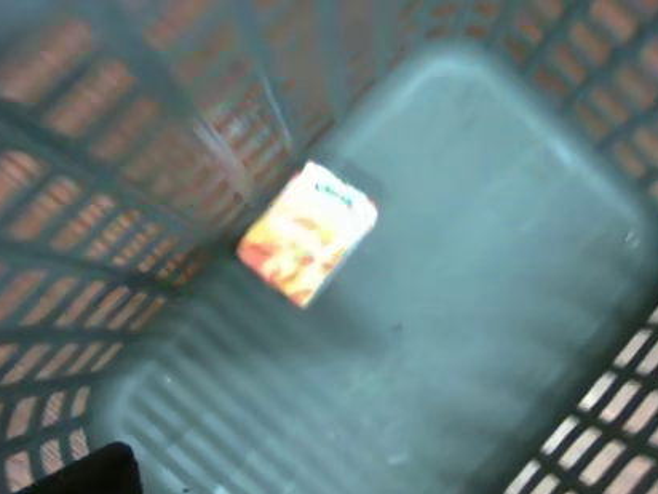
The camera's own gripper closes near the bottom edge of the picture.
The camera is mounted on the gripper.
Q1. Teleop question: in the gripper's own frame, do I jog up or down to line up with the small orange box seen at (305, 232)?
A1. down

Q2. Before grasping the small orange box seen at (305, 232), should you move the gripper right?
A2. nope

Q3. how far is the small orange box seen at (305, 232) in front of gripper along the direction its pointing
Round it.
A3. 22 centimetres

